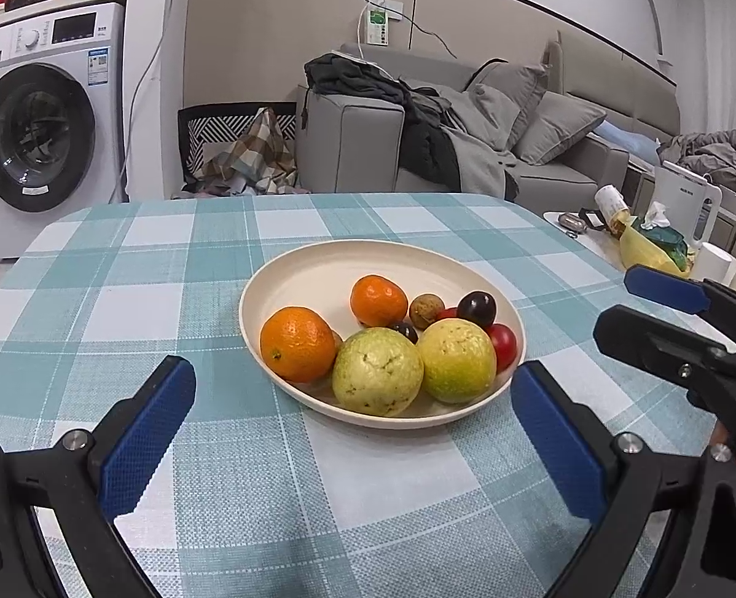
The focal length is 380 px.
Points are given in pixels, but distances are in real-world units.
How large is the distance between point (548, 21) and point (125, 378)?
2.83 m

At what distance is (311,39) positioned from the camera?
5.072ft

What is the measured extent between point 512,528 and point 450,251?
0.37 meters

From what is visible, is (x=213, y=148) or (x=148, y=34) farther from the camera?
(x=213, y=148)

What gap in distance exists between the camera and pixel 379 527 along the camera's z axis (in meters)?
0.19

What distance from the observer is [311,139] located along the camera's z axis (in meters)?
1.47

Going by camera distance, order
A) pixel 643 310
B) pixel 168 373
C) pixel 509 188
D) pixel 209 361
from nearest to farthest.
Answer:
pixel 168 373
pixel 209 361
pixel 643 310
pixel 509 188

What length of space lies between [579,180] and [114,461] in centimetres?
198.8

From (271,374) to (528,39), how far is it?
2602 mm

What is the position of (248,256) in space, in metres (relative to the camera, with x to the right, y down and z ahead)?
(-0.138, -0.047, 0.419)

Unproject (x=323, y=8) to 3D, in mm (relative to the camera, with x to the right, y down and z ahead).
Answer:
(-211, -1434, 1455)

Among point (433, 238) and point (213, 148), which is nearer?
point (433, 238)

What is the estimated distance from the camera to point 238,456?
215 millimetres

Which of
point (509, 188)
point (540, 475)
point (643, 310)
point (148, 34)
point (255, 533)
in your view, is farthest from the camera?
point (509, 188)

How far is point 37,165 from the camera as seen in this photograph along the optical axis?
0.89 metres

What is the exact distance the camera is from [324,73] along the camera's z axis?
1201mm

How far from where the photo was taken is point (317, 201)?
1.927 feet

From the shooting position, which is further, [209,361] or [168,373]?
[209,361]

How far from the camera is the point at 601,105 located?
2187 millimetres

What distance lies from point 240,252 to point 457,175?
1050mm

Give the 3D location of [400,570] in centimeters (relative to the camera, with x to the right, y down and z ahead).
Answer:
(1.9, 15.1, 16.7)

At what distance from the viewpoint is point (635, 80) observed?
2.21 metres

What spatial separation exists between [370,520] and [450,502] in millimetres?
50
